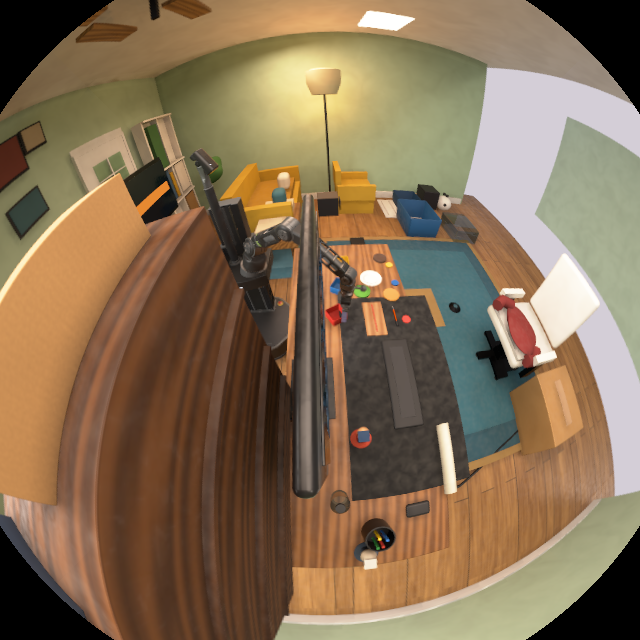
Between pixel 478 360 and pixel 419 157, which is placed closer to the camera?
pixel 478 360

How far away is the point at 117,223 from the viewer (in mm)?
201

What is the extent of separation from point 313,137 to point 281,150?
0.551 metres

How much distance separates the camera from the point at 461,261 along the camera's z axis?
8.254 feet

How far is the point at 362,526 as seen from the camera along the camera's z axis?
64.4 cm

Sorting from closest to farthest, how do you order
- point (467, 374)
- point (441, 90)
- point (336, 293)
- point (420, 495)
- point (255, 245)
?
point (420, 495) → point (255, 245) → point (336, 293) → point (467, 374) → point (441, 90)

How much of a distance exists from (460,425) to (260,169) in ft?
13.569

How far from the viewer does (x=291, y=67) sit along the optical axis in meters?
1.770

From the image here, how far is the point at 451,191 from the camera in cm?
340.2

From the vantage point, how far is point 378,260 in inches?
58.31

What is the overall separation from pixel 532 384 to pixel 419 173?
144.50 inches

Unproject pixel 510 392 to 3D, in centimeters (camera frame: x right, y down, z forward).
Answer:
(172.7, 65.7, 150.0)

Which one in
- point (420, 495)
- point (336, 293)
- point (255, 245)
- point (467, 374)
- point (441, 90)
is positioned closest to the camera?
point (420, 495)

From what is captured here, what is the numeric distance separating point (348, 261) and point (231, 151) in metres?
3.185

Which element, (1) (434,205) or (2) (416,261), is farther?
(1) (434,205)

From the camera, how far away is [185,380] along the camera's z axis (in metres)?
0.257

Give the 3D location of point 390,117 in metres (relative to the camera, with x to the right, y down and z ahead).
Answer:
(1.081, -3.105, 2.426)

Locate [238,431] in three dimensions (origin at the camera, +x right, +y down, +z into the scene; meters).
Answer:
(-0.163, 0.222, 0.401)

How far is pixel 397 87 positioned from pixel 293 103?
157.8cm

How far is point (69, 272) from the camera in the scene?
0.135 m

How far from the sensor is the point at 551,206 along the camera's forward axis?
3.025 m

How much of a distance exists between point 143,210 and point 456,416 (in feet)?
10.903

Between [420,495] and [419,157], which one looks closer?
[420,495]
